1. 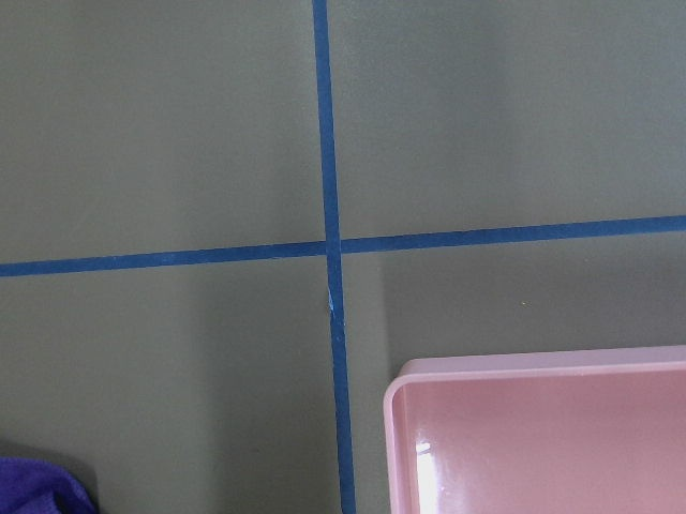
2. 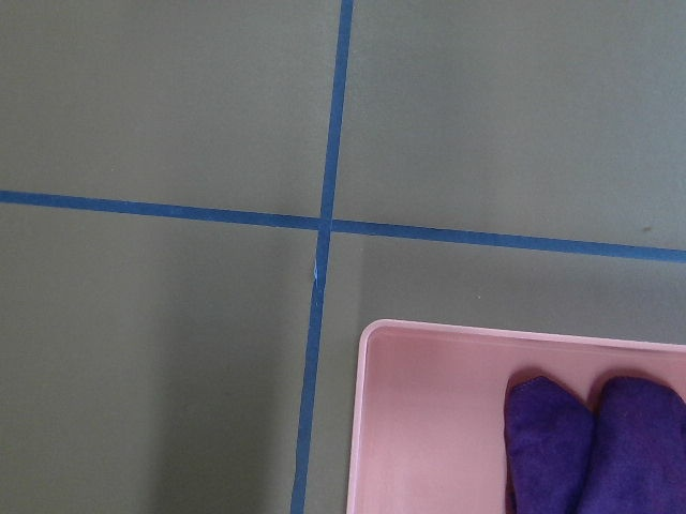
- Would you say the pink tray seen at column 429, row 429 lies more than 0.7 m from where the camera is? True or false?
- false
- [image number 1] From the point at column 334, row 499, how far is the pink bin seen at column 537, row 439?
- approx. 0.143 m
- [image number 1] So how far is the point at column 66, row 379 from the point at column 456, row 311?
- approx. 0.289 m
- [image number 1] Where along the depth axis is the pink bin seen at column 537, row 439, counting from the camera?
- approx. 0.328 m
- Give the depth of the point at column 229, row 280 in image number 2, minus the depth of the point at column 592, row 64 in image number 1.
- 0.057 m
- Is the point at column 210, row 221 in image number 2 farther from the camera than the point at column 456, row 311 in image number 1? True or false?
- true
